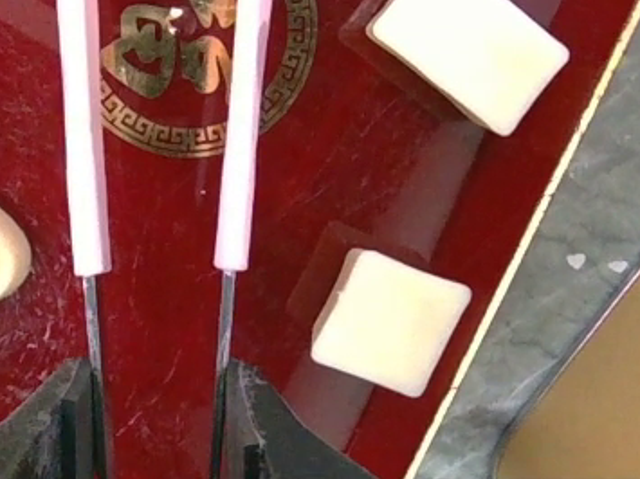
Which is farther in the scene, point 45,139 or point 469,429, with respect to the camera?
point 469,429

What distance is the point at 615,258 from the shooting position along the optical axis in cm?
20.2

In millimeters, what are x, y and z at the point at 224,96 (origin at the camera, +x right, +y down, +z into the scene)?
(-21, -31, 172)

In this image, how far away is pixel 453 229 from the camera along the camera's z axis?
0.19 metres

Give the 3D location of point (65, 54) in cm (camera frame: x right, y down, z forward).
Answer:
(-4.4, -3.2, 13.3)

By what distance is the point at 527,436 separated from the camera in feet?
0.66

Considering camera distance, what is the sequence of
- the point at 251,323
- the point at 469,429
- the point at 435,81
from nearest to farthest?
the point at 435,81
the point at 251,323
the point at 469,429

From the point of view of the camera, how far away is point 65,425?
0.11 m

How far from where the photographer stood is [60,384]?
0.406 feet

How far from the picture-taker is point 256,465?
0.09 meters

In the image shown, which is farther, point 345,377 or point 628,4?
point 345,377

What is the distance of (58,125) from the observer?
16.7 centimetres

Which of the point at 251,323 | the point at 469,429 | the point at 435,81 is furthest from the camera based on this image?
the point at 469,429

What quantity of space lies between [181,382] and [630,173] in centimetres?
11.7

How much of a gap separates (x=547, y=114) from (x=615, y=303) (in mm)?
55

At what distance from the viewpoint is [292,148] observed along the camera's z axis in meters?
0.18

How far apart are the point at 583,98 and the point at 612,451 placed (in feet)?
0.24

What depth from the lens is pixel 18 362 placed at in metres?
0.18

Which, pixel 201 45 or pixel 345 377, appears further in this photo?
pixel 345 377

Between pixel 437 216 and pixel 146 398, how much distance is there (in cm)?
8.1

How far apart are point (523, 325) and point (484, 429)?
29 mm

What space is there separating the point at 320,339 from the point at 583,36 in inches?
3.28

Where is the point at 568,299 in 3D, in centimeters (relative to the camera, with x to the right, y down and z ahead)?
(6.0, 1.5, 20.2)
